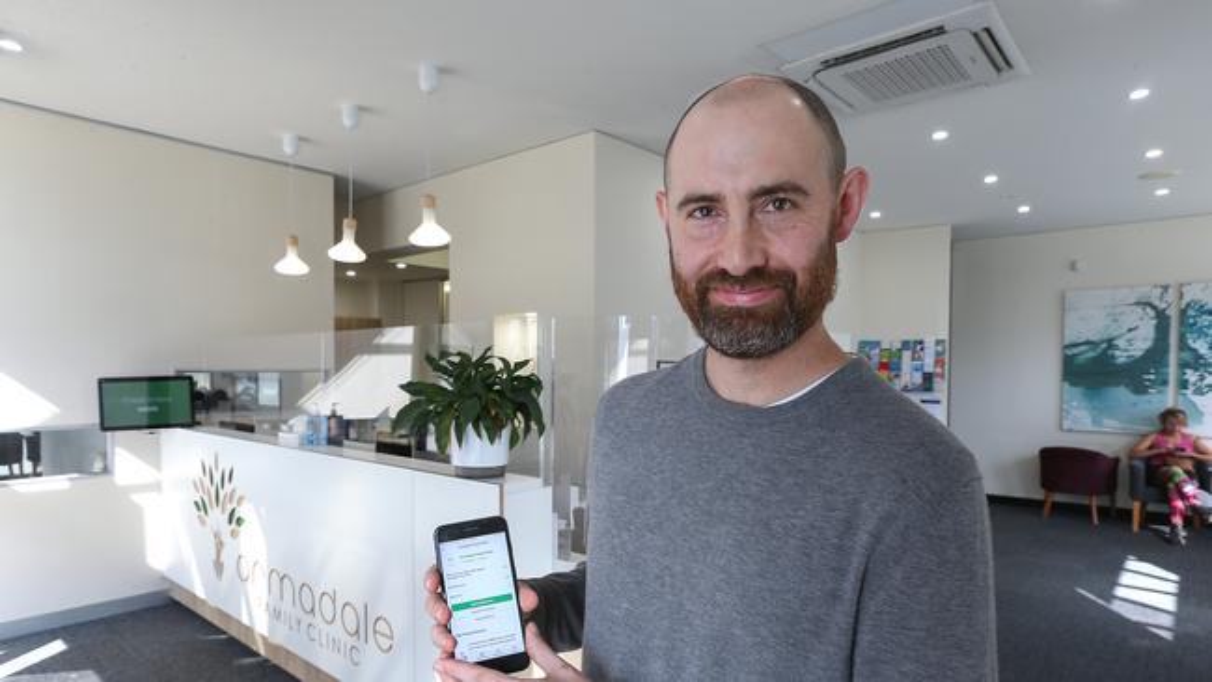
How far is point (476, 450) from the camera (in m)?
2.270
